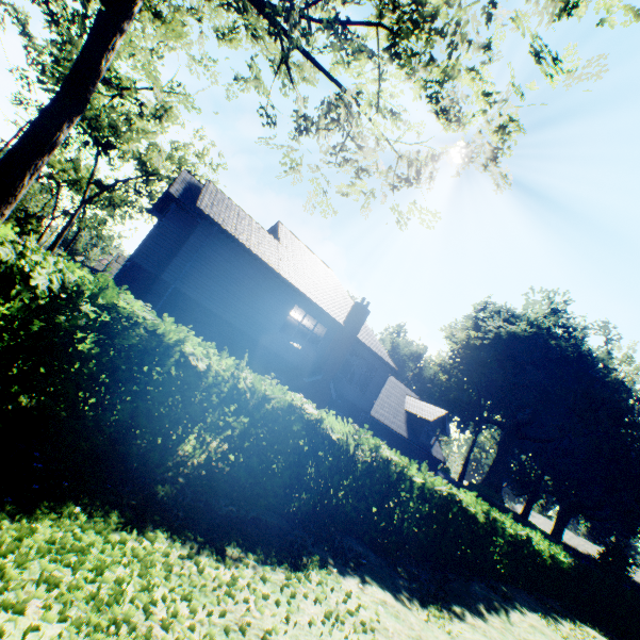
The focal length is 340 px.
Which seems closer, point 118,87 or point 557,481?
point 118,87

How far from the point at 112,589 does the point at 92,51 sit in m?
7.76

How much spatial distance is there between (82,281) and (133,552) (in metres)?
4.04

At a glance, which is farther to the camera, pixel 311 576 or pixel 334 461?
pixel 334 461

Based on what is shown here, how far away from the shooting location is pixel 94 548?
12.2ft

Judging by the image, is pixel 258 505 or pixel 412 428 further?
pixel 412 428

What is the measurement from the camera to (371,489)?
9.01 meters

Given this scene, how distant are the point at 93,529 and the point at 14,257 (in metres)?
3.67

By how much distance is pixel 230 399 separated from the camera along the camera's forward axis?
6723 millimetres

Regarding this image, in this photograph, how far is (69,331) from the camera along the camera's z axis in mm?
5200

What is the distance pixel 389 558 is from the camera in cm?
966

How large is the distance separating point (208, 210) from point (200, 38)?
7.61 metres

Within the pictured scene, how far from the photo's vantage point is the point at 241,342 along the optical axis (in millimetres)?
17083

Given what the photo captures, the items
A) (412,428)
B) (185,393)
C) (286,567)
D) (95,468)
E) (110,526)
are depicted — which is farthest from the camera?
(412,428)

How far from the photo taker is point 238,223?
17.3 metres

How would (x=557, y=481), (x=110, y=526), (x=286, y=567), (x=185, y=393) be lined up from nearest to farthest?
(x=110, y=526), (x=286, y=567), (x=185, y=393), (x=557, y=481)

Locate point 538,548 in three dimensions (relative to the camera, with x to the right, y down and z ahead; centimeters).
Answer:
(1025, 1074, 1611)

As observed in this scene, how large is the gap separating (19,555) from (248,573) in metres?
2.84

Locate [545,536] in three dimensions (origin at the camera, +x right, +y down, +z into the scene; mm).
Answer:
(22088, 21126, 33559)

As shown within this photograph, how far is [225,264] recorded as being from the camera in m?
16.1

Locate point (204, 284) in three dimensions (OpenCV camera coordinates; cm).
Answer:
(-531, -164, 1574)

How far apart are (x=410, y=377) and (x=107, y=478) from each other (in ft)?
234

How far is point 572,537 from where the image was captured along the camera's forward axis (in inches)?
2353
